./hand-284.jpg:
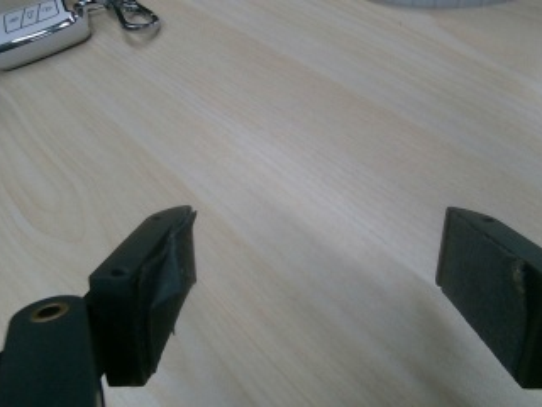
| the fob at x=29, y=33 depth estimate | 219 mm |
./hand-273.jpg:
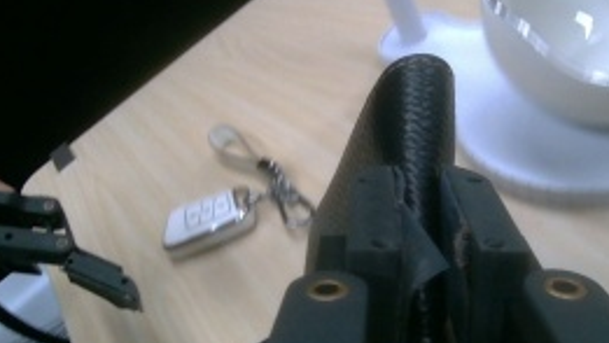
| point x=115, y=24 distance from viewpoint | 677 mm |
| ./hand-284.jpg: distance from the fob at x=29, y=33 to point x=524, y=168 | 267 mm |
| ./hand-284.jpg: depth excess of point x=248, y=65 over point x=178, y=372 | 56 mm |
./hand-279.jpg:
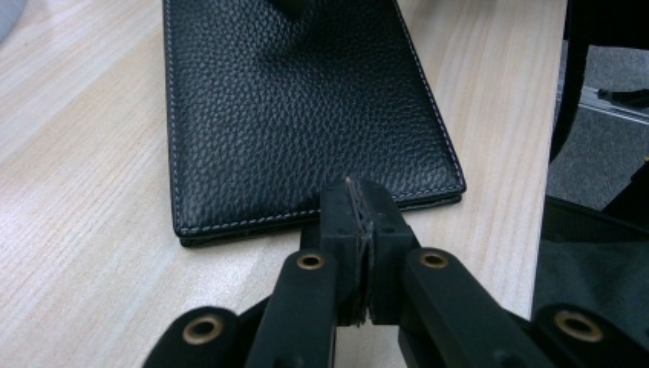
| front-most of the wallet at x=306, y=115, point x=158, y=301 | Point x=158, y=301 |
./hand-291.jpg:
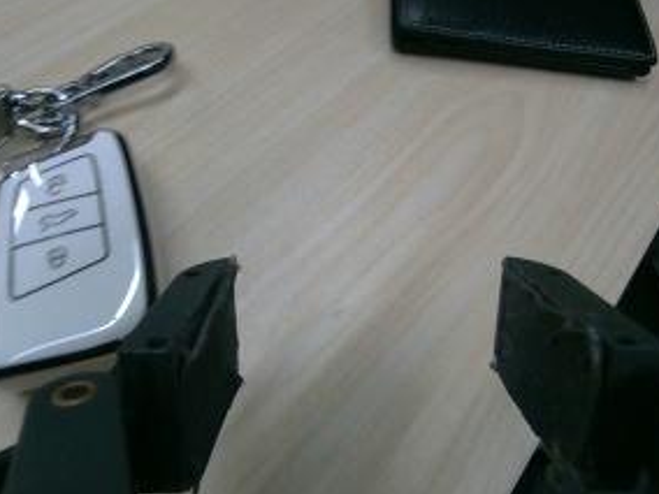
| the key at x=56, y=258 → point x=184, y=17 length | 114 mm |
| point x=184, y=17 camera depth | 191 mm |
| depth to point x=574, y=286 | 85 mm |
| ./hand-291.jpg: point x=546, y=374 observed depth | 80 mm |
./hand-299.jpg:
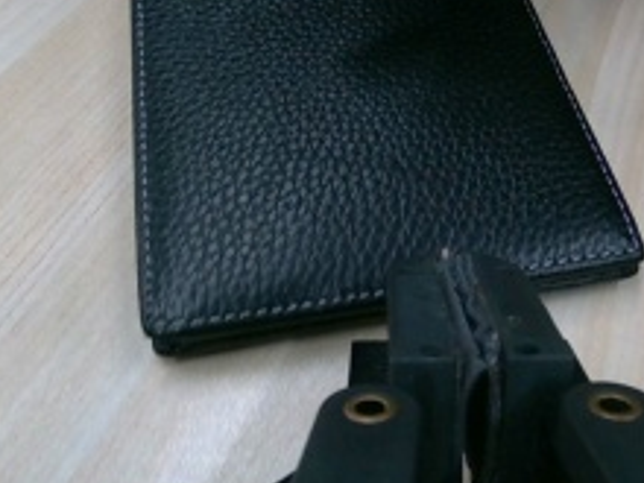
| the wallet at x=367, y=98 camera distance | 145 mm |
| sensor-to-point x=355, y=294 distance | 120 mm |
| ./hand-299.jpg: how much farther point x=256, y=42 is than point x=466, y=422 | 81 mm |
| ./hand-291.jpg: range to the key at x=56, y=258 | 120 mm |
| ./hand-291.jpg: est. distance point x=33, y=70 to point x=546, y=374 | 181 mm |
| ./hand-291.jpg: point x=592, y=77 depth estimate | 194 mm |
